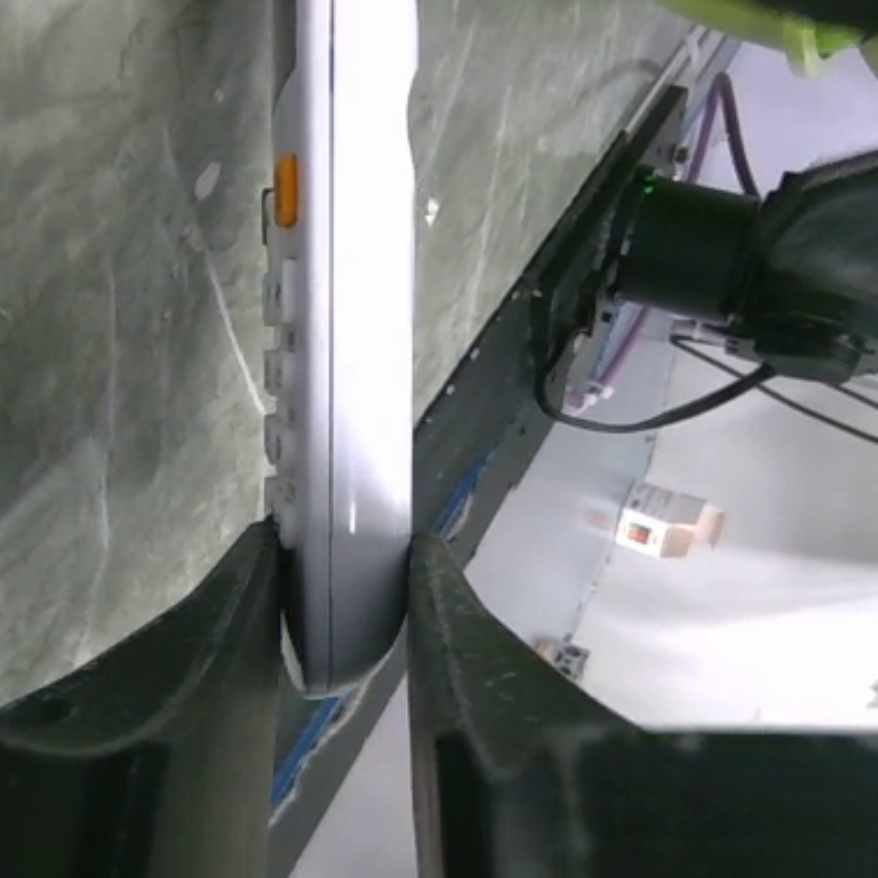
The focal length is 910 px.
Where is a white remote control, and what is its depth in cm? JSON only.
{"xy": [339, 205], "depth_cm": 12.3}
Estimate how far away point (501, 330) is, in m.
0.357
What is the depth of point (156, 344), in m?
0.171
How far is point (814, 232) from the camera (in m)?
0.130
